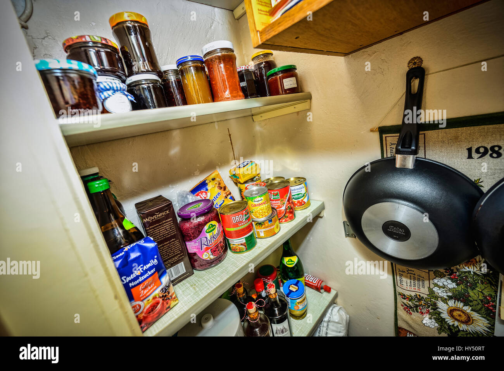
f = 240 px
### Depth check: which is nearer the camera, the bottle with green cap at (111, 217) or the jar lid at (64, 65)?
The jar lid.

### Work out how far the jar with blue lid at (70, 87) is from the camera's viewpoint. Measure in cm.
35.9 cm.

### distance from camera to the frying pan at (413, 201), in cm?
48.2 cm.

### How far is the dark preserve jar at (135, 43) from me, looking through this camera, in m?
0.500 m.

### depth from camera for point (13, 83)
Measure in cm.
30.0 cm.

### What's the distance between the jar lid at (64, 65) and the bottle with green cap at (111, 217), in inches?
10.6 in.

